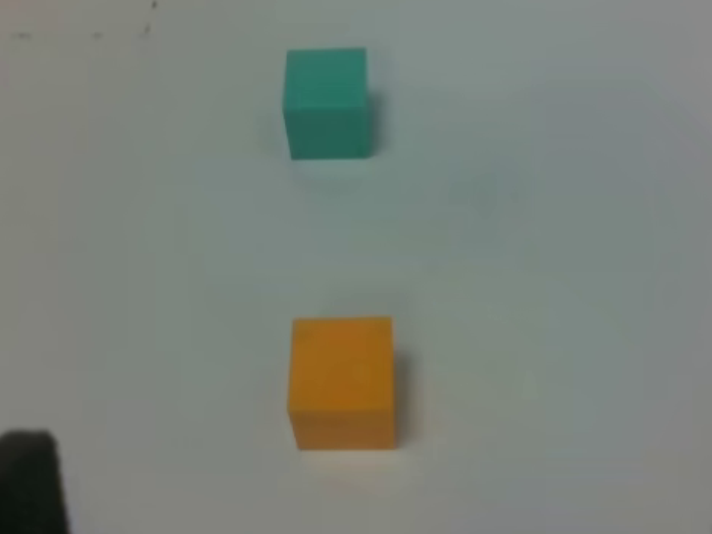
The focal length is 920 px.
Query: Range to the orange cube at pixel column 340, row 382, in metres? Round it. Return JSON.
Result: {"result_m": 0.35}
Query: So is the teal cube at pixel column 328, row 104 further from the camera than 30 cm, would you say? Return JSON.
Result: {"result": true}
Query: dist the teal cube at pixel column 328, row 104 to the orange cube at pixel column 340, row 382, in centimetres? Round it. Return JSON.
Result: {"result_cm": 15}
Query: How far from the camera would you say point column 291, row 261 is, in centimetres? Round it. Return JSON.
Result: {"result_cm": 43}
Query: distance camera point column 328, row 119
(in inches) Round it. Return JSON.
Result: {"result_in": 18}
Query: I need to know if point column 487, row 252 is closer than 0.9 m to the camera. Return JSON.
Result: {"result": true}
